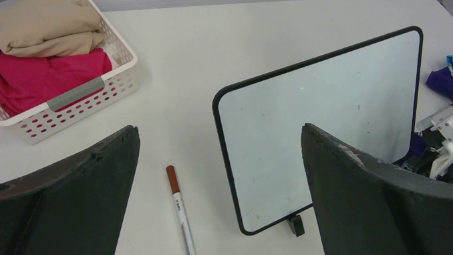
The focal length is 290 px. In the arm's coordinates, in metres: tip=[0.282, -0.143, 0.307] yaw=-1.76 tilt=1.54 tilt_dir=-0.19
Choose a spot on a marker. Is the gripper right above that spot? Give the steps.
Marker: pixel (184, 231)
Where the gripper would land: (205, 244)
Error right in the image ≈ -0.029 m
Error up in the image ≈ 0.016 m
Image right, in the arm's axes = (cos(yaw), sin(yaw)) = (cos(-1.76), sin(-1.76)) = (-0.188, -0.982)
Image up, in the arm's axes = (-sin(yaw), cos(yaw)) = (0.982, -0.188)
Move = error right · image right + error up · image up = -0.029 · (-0.188, -0.982) + 0.016 · (0.982, -0.188) = (0.021, 0.025) m
New position = tip + move = (0.282, -0.143) + (0.021, 0.025) = (0.303, -0.118) m
Distance to move = √(0.021² + 0.025²) = 0.033 m
Lined up (within 0.02 m)? 0.033 ≥ 0.02, so no
